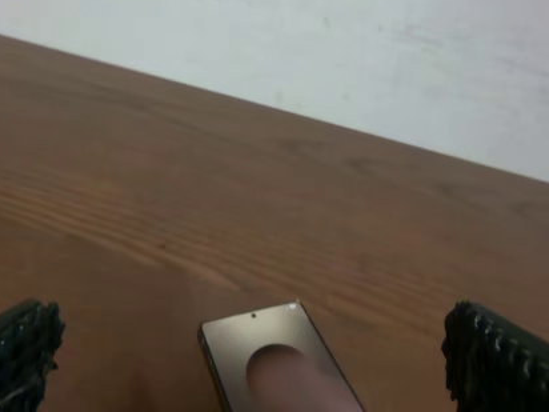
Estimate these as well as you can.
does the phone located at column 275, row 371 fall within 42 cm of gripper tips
Yes
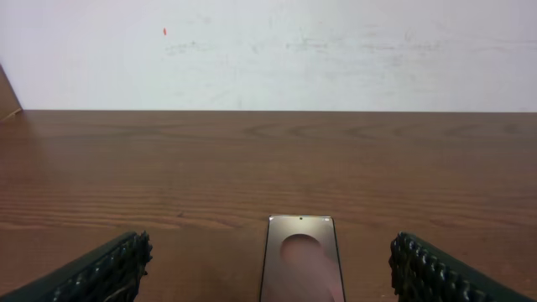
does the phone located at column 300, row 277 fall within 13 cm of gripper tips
No
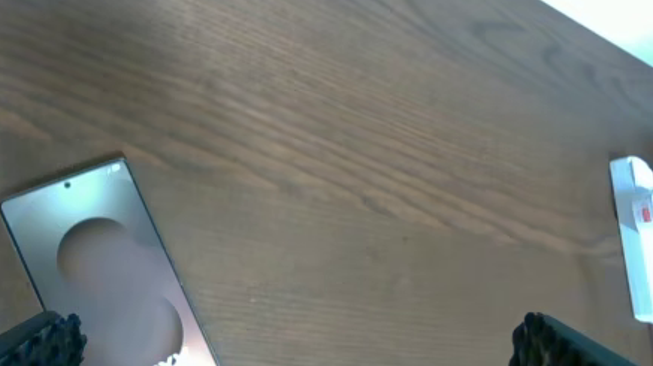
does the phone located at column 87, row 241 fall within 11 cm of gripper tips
No
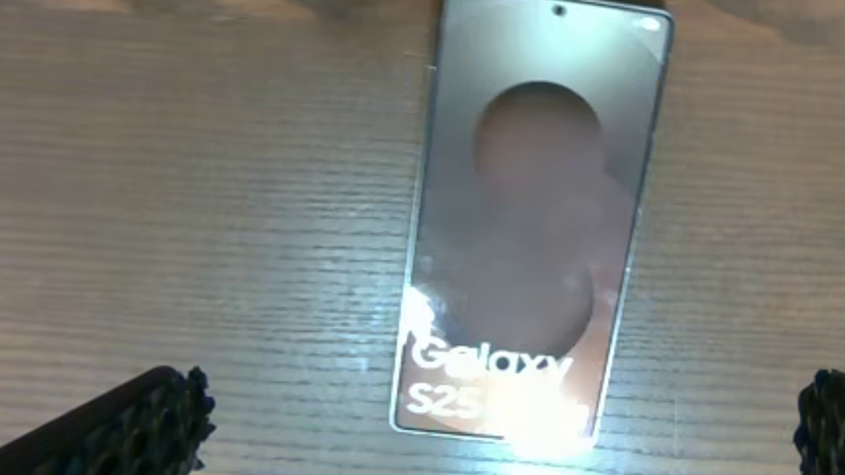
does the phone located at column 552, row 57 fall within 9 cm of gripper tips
No
